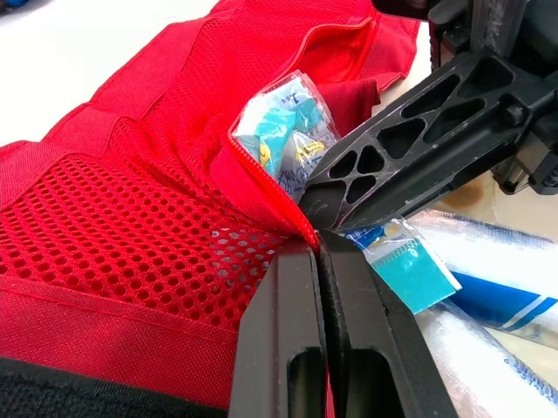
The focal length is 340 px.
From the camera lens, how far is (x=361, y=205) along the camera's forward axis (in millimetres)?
98

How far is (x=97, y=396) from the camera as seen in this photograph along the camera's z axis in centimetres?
7.8

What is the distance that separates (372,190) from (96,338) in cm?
8.2

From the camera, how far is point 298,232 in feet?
0.290

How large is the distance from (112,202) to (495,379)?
0.133 m

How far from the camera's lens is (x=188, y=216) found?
0.116 meters

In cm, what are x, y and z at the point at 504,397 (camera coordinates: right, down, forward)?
(6.2, 5.2, 9.4)

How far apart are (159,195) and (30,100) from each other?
144 mm

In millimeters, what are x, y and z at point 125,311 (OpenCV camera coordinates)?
(-40, 26, 89)

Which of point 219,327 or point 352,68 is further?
point 352,68

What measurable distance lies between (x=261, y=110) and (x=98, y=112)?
0.376 feet

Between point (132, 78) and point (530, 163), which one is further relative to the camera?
point (132, 78)

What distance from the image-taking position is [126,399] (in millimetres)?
79

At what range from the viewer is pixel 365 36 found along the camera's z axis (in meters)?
0.205

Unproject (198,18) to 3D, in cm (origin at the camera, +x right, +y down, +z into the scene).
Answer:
(-6.1, -14.4, 25.6)

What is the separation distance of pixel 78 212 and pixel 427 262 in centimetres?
11.2

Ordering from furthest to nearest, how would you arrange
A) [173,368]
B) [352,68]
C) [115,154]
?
[352,68] → [115,154] → [173,368]

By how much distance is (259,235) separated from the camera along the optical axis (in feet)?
0.369

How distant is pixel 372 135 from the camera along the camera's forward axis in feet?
0.340

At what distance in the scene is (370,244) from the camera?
0.099 metres

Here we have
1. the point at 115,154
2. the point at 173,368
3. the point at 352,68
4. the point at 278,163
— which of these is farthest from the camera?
the point at 352,68

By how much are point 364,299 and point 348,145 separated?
0.056 meters

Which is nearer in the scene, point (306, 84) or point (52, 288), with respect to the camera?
point (52, 288)
